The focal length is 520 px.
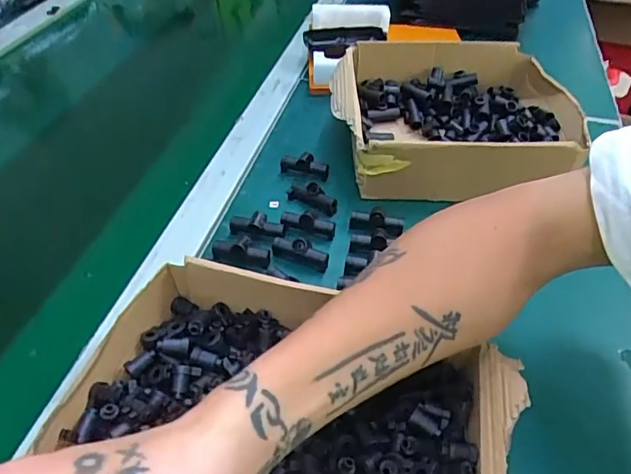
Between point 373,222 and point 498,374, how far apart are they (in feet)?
0.62

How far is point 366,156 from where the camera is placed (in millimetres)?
470

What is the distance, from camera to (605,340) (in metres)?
0.40

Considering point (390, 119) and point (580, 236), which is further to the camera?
point (390, 119)

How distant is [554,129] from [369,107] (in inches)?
7.74

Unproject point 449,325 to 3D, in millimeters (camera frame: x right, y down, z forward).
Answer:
(71, 47, 273)

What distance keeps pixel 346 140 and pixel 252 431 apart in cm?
39.5

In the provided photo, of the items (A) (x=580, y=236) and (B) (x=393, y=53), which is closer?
(A) (x=580, y=236)

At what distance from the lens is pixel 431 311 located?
0.27 m

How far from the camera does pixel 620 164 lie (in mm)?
280

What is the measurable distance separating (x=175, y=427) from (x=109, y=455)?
0.081ft

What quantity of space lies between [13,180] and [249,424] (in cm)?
192.2

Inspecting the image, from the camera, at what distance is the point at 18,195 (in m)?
1.87

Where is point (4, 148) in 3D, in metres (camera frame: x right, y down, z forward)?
(-0.964, -0.274, 1.603)

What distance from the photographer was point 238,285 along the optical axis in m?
0.35

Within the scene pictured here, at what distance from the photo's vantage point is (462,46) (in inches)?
23.53

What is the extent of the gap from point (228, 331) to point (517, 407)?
18.7 cm

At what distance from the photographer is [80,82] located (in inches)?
59.96

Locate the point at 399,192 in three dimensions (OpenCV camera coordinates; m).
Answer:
(0.082, -0.043, 0.504)

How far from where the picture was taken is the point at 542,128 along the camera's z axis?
53.3 cm

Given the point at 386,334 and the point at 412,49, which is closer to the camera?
the point at 386,334

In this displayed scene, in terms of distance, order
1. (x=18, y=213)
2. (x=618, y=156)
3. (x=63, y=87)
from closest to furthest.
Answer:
(x=618, y=156)
(x=63, y=87)
(x=18, y=213)

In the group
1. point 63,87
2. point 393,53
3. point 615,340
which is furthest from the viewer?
point 63,87
